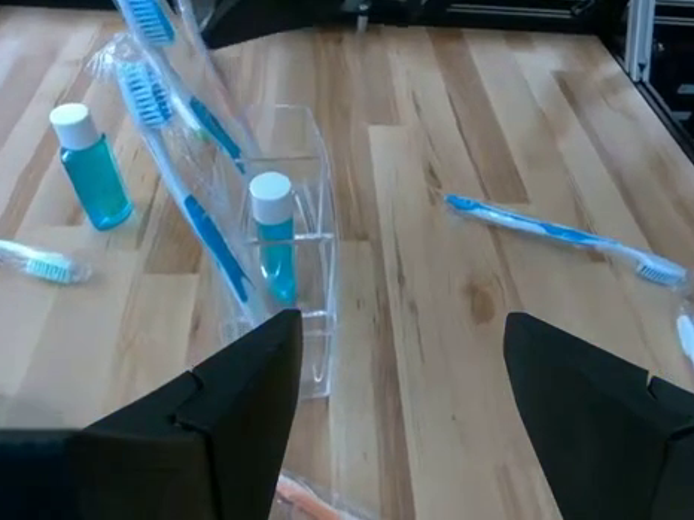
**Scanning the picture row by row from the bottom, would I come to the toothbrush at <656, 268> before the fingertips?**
No

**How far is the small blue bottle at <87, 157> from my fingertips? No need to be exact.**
~29 cm

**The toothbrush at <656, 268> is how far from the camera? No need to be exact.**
~36 cm

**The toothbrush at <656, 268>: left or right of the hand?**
Right

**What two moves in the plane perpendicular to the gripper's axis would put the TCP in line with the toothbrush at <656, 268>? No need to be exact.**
21 cm to the right, then 8 cm down

